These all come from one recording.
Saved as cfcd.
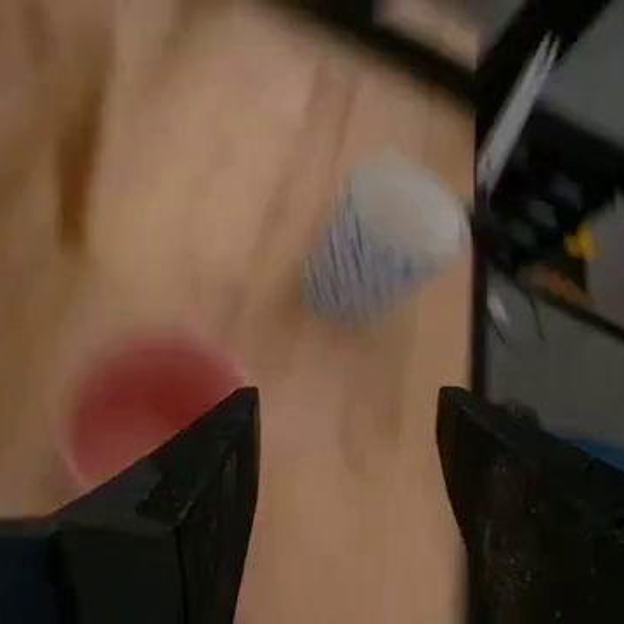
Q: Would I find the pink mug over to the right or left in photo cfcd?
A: left
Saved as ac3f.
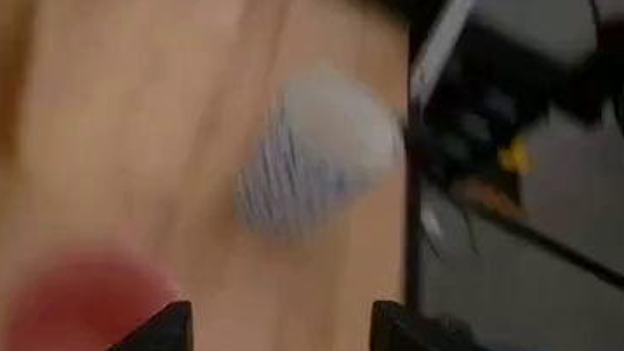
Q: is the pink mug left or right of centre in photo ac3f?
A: left
